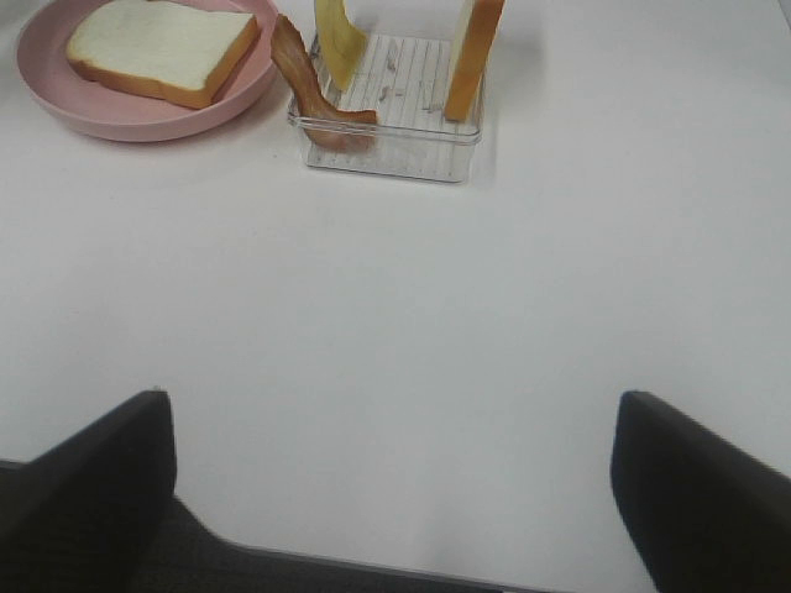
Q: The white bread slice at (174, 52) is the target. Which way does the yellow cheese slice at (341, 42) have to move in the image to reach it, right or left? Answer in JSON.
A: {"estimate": "left"}
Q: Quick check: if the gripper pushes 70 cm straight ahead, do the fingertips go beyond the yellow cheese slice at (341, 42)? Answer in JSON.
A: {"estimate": true}
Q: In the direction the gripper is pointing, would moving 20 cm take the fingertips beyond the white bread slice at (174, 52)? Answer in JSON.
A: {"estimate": false}
